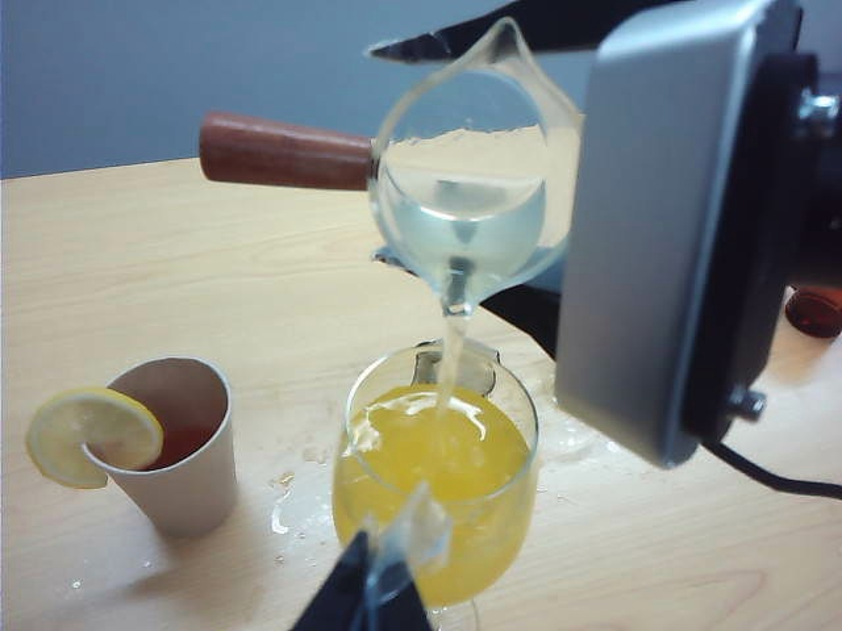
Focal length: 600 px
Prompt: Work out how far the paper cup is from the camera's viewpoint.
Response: 12.7 inches.

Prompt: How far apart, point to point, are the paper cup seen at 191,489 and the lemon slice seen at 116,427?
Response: 2.0 inches.

